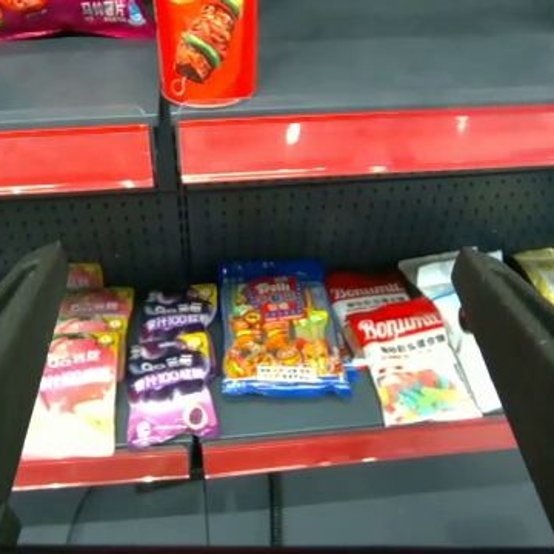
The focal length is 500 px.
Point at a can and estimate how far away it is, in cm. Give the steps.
Position in the image: (206, 28)
Edges: (159, 53), (256, 53)
Span in the image = 256 − 159 = 97 px
True span ≈ 6.2 cm
Distance from the camera = focal length × true span / span in the image = 500 × 6.2 / 97 = 32.0 cm
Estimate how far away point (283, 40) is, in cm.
42.1
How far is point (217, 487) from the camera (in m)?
0.95
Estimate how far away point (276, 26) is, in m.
0.45
